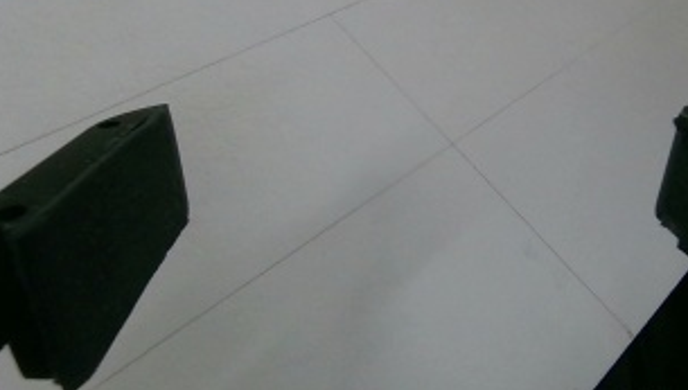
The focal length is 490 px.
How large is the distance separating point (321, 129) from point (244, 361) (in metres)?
0.098

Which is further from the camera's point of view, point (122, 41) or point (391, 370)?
point (122, 41)

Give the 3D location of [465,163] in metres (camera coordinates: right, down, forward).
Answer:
(0.055, -0.014, 0.215)

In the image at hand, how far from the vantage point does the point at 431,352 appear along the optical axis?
176mm

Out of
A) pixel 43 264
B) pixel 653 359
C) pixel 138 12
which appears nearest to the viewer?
pixel 43 264

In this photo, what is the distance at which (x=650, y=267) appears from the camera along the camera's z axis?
0.202 meters

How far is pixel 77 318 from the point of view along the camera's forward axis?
2.72 inches

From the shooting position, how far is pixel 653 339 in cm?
19.1

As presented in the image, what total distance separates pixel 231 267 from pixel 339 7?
0.144 m

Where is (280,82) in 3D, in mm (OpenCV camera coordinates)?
(-28, -51, 222)

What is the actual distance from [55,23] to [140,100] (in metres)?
0.056

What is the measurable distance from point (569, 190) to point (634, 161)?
0.044 metres

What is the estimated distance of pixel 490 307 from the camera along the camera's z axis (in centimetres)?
18.6

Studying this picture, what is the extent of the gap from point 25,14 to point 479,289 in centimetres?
22.5

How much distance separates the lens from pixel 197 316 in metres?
0.173

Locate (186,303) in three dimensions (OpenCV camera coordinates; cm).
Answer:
(-5.3, 3.7, 17.5)

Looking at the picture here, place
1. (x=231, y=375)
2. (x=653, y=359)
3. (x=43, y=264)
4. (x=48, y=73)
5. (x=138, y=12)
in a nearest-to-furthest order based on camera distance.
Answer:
1. (x=43, y=264)
2. (x=231, y=375)
3. (x=653, y=359)
4. (x=48, y=73)
5. (x=138, y=12)

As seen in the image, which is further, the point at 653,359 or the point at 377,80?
the point at 377,80

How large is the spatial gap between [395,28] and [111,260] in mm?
206

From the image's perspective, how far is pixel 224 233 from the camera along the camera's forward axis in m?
0.187

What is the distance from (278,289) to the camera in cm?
18.0

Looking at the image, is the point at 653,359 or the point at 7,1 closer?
the point at 653,359

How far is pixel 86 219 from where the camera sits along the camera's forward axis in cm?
6.9
